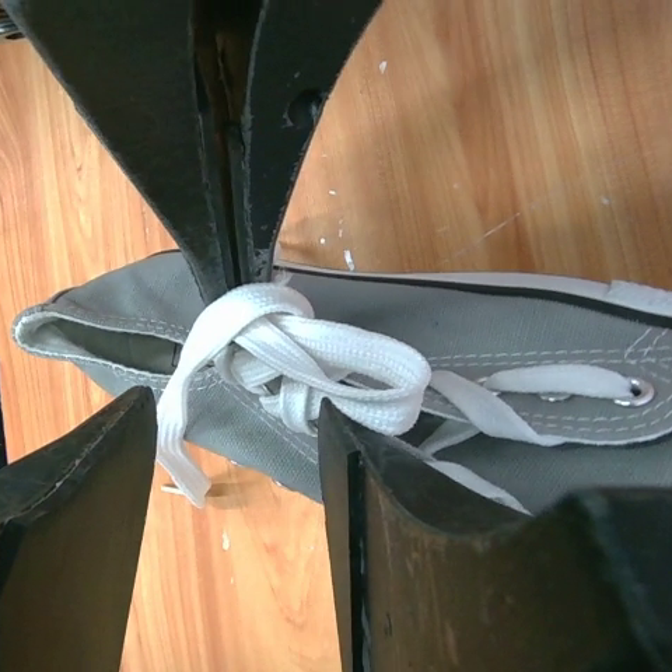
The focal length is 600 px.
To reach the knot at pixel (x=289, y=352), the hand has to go right.
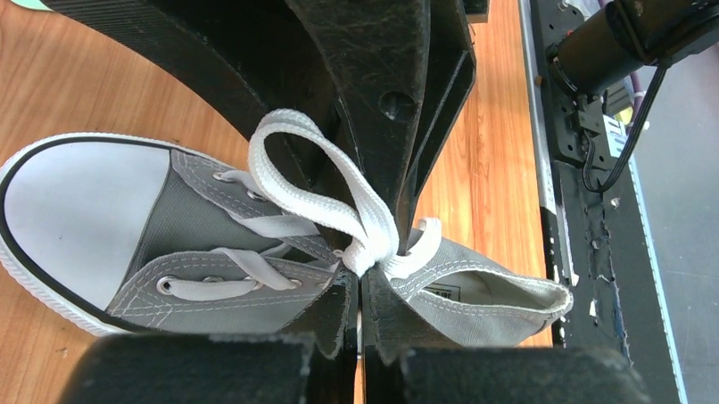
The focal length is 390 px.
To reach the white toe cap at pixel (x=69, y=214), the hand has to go left.
